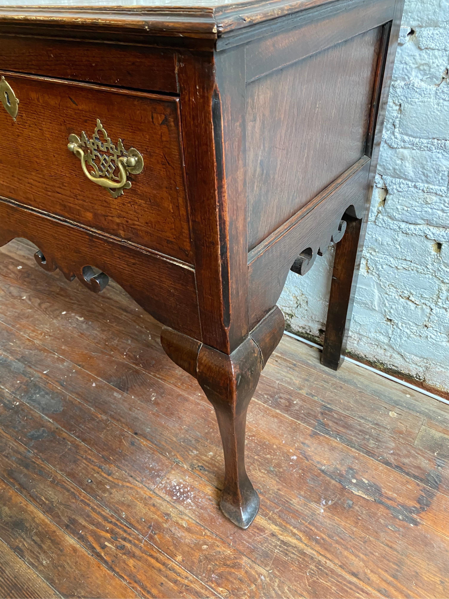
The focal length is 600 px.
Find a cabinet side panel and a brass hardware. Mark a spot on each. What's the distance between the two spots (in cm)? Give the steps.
Cabinet side panel: pixel (306, 128), depth ≈ 85.6 cm
Brass hardware: pixel (106, 160), depth ≈ 79.3 cm
Difference across the image ≈ 27.8 cm
Depth difference = 85.6 - 79.3 = 6.3 cm
Straight-line distance = √(difference across the image² + depth difference²) = √(27.8² + 6.3²) = 28.5 cm
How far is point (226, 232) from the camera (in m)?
0.75
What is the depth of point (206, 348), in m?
0.88
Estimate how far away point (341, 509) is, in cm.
114.8
